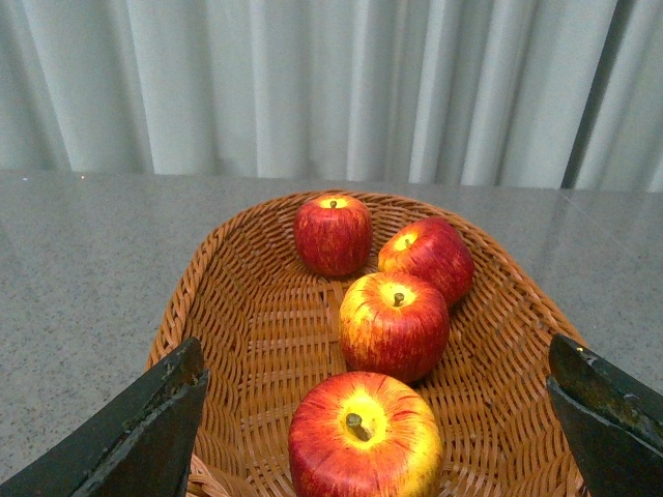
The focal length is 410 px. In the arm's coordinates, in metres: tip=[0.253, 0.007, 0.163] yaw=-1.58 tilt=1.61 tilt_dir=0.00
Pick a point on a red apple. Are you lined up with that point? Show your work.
Red apple: at (333, 230)
Going straight down, the gripper lands: below the picture
Offset right in the picture ≈ -0.005 m
Offset up in the picture ≈ 0.231 m
Picture right, in the arm's axes = (cos(yaw), sin(yaw)) = (cos(-1.58), sin(-1.58)) = (-0.009, -1.000)
Picture up, in the arm's axes = (-sin(yaw), cos(yaw)) = (1.000, -0.009)
Move = offset right * picture right + offset up * picture up = -0.005 * (-0.009, -1.000) + 0.231 * (1.000, -0.009) = (0.231, 0.003) m
Goal = tip + move = (0.253, 0.007) + (0.231, 0.003) = (0.484, 0.010) m
Length of the move = sqrt(0.231^2 + 0.003^2) = 0.231 m
Lined up (within 0.02 m)? 0.231 >= 0.02, so no
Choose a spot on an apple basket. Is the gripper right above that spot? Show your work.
Apple basket: at (261, 315)
Going straight down, the gripper lands: below the picture
Offset right in the picture ≈ -0.061 m
Offset up in the picture ≈ 0.194 m
Picture right, in the arm's axes = (cos(yaw), sin(yaw)) = (cos(-1.58), sin(-1.58)) = (-0.009, -1.000)
Picture up, in the arm's axes = (-sin(yaw), cos(yaw)) = (1.000, -0.009)
Move = offset right * picture right + offset up * picture up = -0.061 * (-0.009, -1.000) + 0.194 * (1.000, -0.009) = (0.195, 0.059) m
Goal = tip + move = (0.253, 0.007) + (0.195, 0.059) = (0.448, 0.066) m
Length of the move = sqrt(0.195^2 + 0.059^2) = 0.204 m
Lined up (within 0.02 m)? 0.204 >= 0.02, so no
